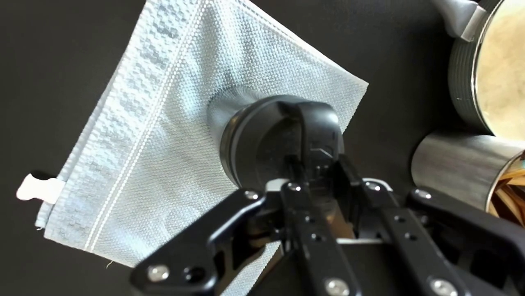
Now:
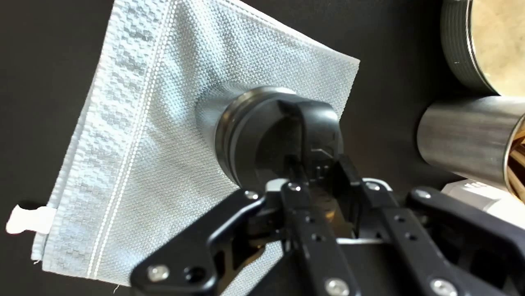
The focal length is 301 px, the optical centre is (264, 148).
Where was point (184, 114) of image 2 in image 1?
[197, 110]
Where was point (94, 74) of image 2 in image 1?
[119, 62]
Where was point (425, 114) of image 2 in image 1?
[423, 142]
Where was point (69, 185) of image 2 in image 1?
[81, 162]
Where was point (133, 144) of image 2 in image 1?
[146, 132]
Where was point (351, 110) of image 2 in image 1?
[354, 131]
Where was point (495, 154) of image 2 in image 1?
[480, 190]
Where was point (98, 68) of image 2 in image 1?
[123, 57]
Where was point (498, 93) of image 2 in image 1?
[493, 134]
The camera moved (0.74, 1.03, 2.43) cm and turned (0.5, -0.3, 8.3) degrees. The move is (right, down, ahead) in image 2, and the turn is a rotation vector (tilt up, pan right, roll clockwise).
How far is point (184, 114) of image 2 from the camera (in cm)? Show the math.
In image 1: (197, 110)
Lens distortion: small
With the camera's turn undone = (197, 110) rotated by (-0.5, 0.3, -8.3) degrees = (194, 123)
Disparity in x = 194 - 184 = 10 px
Pixels from centre = 194 - 264 = -70 px
Depth = (focal length * move right - pixels from centre * move ahead) / disparity = (301 * 0.74 - (-70) * 2.43) / 10 = (222.74 - (-170.1)) / 10 = 392.84 / 10 = 39.3 cm
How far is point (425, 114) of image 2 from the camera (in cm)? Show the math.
In image 1: (423, 142)
Lens distortion: small
With the camera's turn undone = (423, 142) rotated by (-0.5, 0.3, -8.3) degrees = (423, 122)
Disparity in y = 122 - 114 = 8 px, too small to triangulate
Estimated depth ~ 50.3 cm
